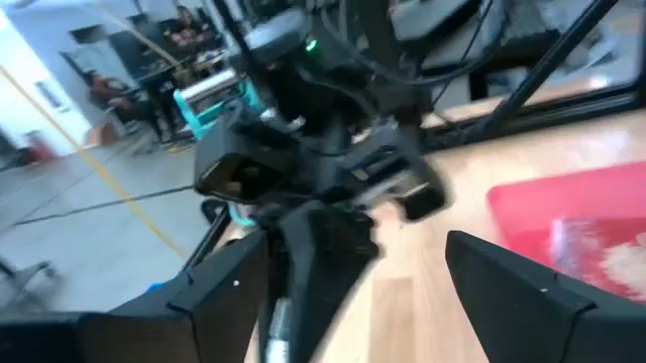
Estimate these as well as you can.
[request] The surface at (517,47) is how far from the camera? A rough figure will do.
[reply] 69 cm
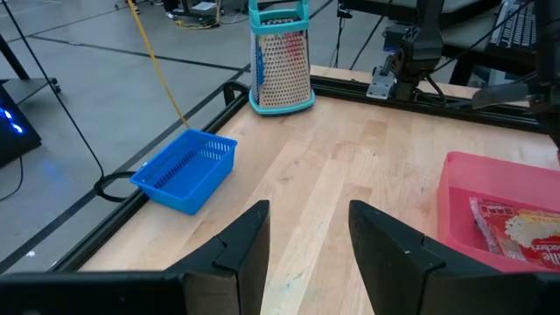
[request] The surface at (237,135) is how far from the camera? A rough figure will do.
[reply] 62 cm
